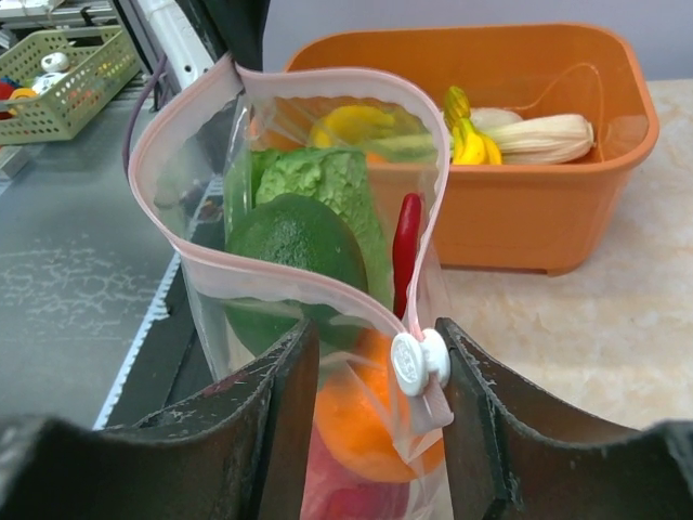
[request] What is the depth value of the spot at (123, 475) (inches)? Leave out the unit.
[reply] 1.7
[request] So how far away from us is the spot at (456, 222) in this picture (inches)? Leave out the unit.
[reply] 17.7
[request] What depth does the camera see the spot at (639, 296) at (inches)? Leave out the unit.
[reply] 18.2
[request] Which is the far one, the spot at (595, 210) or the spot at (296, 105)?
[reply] spot at (595, 210)
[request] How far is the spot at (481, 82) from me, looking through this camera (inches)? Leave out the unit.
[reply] 23.7
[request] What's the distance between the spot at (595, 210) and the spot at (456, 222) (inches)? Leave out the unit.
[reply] 5.0
